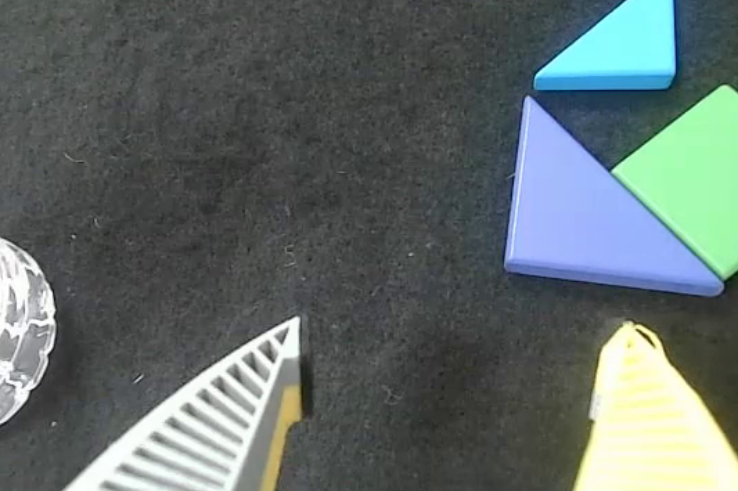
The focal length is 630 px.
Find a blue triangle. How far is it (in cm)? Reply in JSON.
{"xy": [627, 53], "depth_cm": 16.1}
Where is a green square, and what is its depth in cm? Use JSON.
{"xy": [715, 174], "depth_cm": 14.4}
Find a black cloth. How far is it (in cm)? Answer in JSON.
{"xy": [237, 112], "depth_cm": 19.1}
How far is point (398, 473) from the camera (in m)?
0.15
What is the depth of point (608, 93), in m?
0.17
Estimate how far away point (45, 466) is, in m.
0.17
